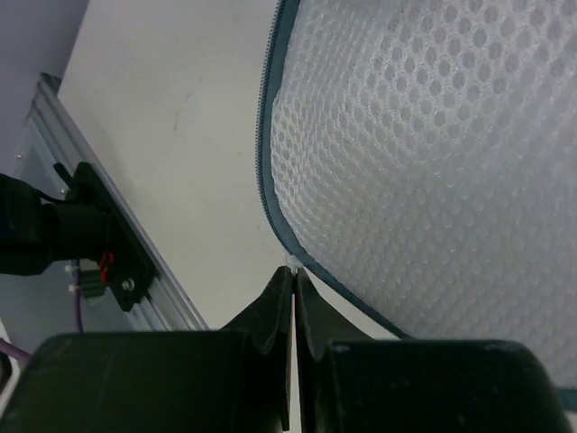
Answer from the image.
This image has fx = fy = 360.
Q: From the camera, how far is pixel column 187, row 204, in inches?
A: Roughly 14.0 in.
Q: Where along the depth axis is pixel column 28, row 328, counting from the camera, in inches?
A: Roughly 22.7 in.
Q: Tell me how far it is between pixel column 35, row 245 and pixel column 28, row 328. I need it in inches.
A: Roughly 14.2 in.
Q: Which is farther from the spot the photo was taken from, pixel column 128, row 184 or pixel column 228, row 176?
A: Pixel column 128, row 184.
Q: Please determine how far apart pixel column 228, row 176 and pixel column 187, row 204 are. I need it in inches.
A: Roughly 2.5 in.
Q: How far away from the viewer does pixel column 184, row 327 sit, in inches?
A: Roughly 13.9 in.
